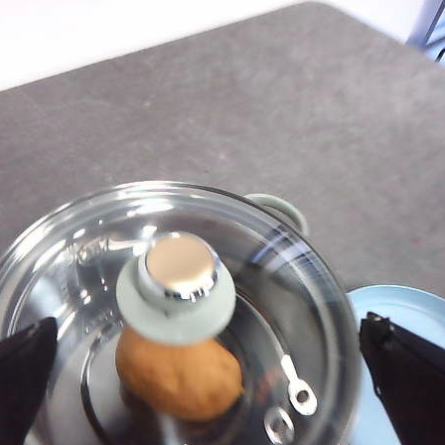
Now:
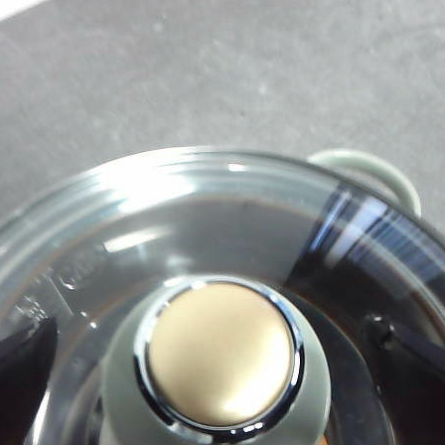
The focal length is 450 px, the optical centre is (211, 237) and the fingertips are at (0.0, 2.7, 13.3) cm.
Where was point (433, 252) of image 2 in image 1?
[314, 260]
